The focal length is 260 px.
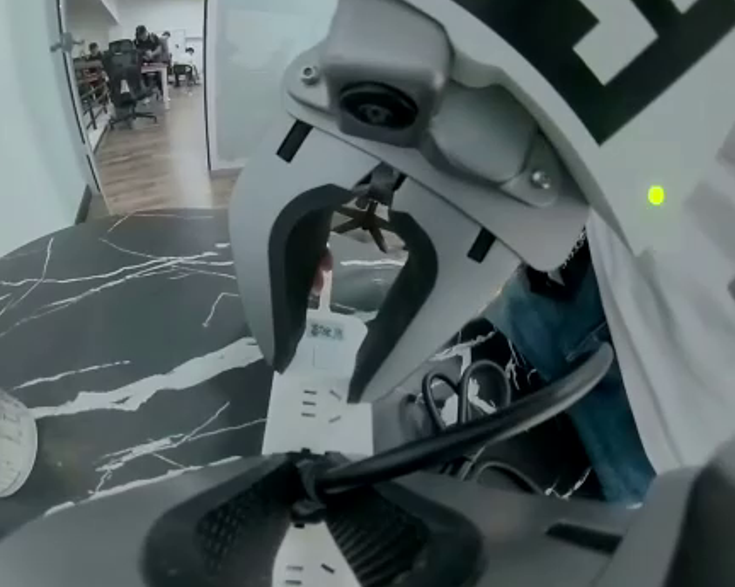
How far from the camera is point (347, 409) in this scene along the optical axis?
0.427 ft

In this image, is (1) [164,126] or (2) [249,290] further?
(1) [164,126]

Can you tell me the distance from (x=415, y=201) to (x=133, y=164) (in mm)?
2626

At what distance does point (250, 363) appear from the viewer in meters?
0.151

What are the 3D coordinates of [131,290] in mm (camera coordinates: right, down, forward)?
(-185, -9, 151)

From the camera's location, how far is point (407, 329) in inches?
4.57

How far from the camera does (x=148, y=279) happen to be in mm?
164

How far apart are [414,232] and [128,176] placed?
2.393m

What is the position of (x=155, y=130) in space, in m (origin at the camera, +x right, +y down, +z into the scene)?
(-2.244, -2.013, 2.096)

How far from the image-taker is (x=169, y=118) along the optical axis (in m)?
2.400

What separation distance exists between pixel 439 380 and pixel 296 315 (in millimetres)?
129

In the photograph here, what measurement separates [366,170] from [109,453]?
194 mm

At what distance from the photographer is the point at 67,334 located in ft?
0.343

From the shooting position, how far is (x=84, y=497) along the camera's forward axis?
54 millimetres

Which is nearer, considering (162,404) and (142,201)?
(162,404)

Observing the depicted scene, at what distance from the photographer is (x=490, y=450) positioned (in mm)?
174
